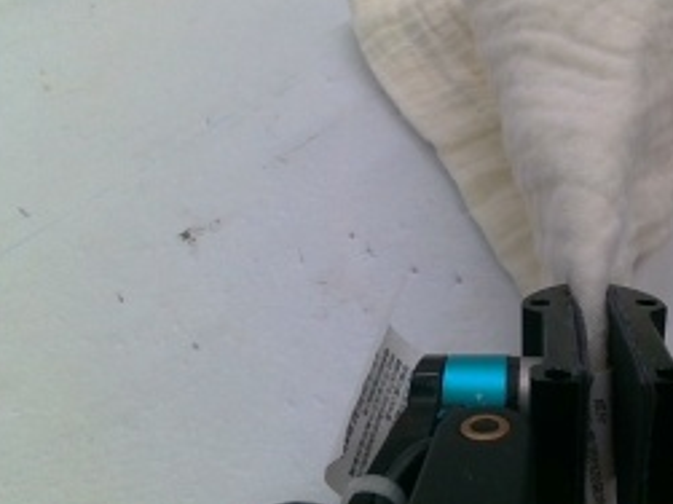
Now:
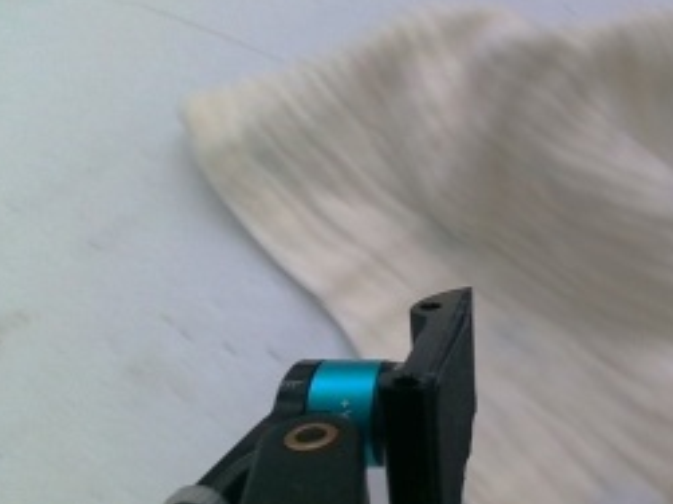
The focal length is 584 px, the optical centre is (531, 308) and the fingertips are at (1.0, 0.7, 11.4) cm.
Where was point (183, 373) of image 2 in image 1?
[367, 288]
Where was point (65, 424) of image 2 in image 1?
[258, 327]
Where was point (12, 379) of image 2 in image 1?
[210, 280]
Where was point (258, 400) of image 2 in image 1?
[439, 320]
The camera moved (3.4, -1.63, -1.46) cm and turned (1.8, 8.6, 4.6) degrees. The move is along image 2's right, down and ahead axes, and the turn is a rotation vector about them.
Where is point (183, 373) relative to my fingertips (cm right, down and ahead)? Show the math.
Same point in image 1: (367, 288)
Lens distortion: small
Corrected for the turn = (367, 288) rotated by (-1.8, -8.6, -4.6) degrees = (267, 323)
Disparity in x = 267 - 183 = 84 px
Pixels from centre = 267 - 531 = -264 px
Depth = (focal length × move right - pixels from centre × move ahead) / disparity = (584 × 3.4 - (-264) × (-1.46)) / 84 = (1985.6 - 385.44) / 84 = 1600.16 / 84 = 19.0 cm
Right of the camera = (x - centre x) × depth / focal length = (183 - 531) × 19.0 / 584 = -11.3 cm
Down from the camera = (y - centre y) × depth / focal length = (373 - 308) × 19.0 / 584 = 2.1 cm
From the fingertips = (right, down, depth) - fingertips = (-11.3, 2.1, 19.0) - (1.0, 0.7, 11.4) = (-12.3, 1.4, 7.6) cm
Is that point where the fingertips would close? no
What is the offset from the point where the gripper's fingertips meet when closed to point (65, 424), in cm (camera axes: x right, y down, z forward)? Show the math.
Same point in image 1: (258, 327)
Lens distortion: small
Corrected for the turn = (258, 327) rotated by (-1.8, -8.6, -4.6) degrees = (145, 375)
Disparity in x = 145 - 65 = 80 px
Pixels from centre = 145 - 531 = -386 px
Depth = (focal length × move right - pixels from centre × move ahead) / disparity = (584 × 3.4 - (-386) × (-1.46)) / 80 = (1985.6 - 563.56) / 80 = 1422.04 / 80 = 17.8 cm
Right of the camera ≈ -14.4 cm
Down from the camera ≈ 3.6 cm
From the fingertips = (right, down, depth) - fingertips = (-14.4, 3.6, 17.8) - (1.0, 0.7, 11.4) = (-15.4, 2.9, 6.4) cm
Is that point where the fingertips would close? no
